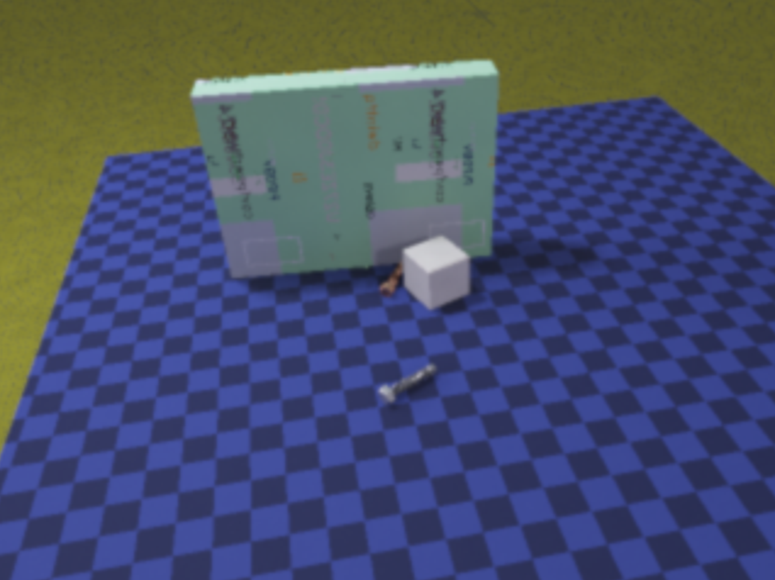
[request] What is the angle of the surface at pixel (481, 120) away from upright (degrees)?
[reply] 0
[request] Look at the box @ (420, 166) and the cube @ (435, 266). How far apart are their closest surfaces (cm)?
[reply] 2.0
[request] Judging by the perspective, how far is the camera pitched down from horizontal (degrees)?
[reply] 37
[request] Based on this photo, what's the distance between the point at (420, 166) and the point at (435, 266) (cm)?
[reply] 9.1
